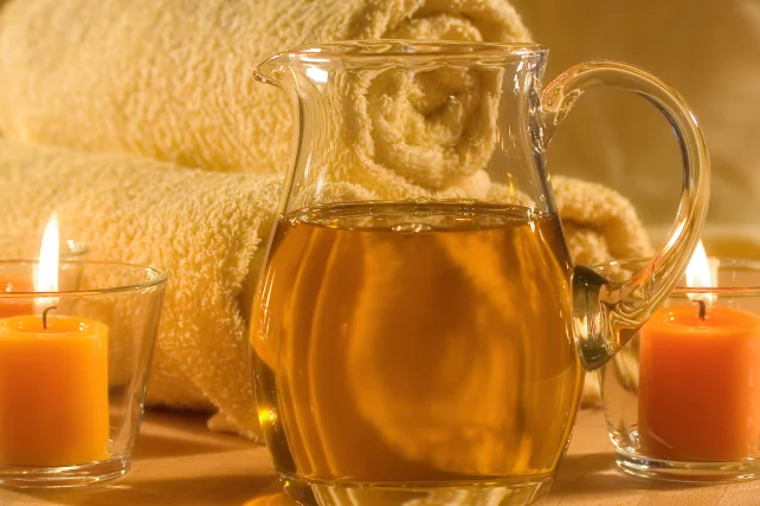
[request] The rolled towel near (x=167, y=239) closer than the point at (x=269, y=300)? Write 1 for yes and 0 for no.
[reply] 0
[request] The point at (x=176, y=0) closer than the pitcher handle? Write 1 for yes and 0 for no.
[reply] 0
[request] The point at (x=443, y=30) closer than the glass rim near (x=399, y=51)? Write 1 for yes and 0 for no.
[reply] 0
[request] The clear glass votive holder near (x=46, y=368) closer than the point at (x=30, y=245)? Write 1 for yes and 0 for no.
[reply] 1
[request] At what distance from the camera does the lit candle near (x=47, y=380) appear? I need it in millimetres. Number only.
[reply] 561
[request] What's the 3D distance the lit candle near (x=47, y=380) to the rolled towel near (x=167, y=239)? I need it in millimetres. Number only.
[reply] 72
